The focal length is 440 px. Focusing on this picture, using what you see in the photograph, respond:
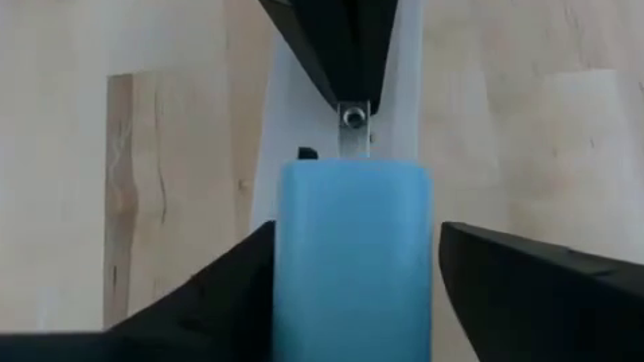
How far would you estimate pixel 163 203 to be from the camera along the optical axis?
0.14 m

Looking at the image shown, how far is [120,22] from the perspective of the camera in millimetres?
147

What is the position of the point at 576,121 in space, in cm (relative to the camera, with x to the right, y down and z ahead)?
(7.9, -1.9, 13.5)

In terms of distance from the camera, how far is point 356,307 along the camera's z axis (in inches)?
3.01

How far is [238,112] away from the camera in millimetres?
140

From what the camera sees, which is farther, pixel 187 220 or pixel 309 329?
pixel 187 220

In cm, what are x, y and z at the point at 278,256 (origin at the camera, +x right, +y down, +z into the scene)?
(-0.8, 1.4, 8.1)

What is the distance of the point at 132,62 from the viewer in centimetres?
14.4

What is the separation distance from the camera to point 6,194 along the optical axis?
5.45 inches

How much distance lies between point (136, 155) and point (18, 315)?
2.34 inches

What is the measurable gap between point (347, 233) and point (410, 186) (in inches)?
0.58

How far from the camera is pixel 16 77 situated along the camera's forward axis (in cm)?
14.5

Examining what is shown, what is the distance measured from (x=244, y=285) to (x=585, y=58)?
131mm

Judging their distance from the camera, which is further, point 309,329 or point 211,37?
point 211,37

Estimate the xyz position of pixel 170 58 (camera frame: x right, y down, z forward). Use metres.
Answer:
(-0.051, -0.041, 0.144)

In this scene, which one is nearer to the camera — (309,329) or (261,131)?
(309,329)

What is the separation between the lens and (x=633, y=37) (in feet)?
0.46

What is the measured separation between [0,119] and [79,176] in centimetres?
3.5

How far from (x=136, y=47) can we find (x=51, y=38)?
31 mm

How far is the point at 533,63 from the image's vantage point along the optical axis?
0.14 meters

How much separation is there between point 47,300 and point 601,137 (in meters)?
0.18
